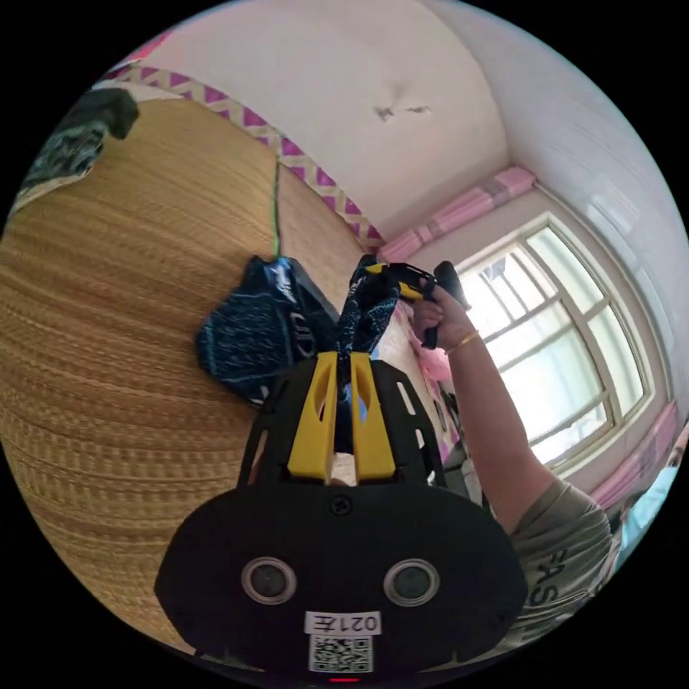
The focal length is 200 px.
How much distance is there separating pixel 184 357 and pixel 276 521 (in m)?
0.20

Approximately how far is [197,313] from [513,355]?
1940 millimetres

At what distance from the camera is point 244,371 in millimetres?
197

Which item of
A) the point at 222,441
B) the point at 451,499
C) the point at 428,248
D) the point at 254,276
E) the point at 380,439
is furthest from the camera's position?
the point at 428,248

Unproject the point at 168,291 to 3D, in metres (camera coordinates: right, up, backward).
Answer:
(-0.205, 0.069, -0.173)

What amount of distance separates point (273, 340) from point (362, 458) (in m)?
0.20

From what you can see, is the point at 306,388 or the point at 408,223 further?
the point at 408,223

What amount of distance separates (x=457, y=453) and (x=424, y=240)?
179.5cm

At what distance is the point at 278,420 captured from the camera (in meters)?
0.08

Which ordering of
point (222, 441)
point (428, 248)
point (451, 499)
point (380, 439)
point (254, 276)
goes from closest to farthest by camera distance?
point (451, 499) → point (380, 439) → point (222, 441) → point (254, 276) → point (428, 248)

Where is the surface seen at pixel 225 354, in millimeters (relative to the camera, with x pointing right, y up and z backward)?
(-126, -3, -189)

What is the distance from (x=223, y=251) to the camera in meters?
0.27

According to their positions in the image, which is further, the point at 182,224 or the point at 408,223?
the point at 408,223

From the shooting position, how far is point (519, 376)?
129.8 centimetres

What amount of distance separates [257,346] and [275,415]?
0.16 m

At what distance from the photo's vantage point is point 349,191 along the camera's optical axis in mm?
1334

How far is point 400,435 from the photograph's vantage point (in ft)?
0.24

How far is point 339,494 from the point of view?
1.92 inches

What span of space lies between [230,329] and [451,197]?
2232 mm

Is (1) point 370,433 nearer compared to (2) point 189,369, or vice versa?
(1) point 370,433

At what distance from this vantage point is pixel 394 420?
0.08 meters

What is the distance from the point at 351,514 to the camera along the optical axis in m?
0.04

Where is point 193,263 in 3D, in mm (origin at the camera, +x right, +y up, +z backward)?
(-209, 120, -213)
